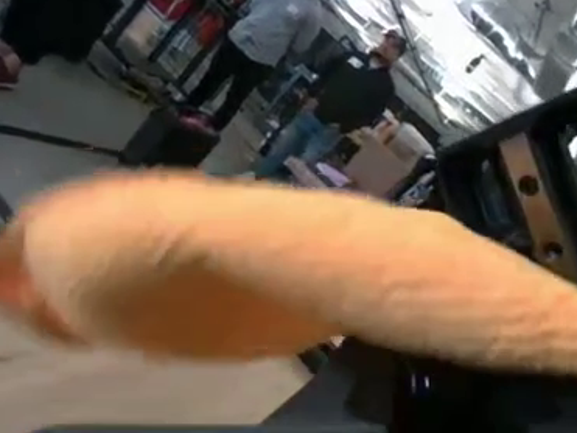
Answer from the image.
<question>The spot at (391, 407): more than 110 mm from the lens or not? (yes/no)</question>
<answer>No.</answer>
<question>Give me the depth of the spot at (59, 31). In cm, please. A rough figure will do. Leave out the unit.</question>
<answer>347</answer>
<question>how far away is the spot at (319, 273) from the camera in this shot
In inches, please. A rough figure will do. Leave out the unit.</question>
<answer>3</answer>
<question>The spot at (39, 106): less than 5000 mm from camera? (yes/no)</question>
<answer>Yes.</answer>
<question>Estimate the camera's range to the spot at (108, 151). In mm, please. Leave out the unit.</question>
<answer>2903</answer>
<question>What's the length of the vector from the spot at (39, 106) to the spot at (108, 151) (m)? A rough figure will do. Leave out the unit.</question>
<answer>0.37</answer>
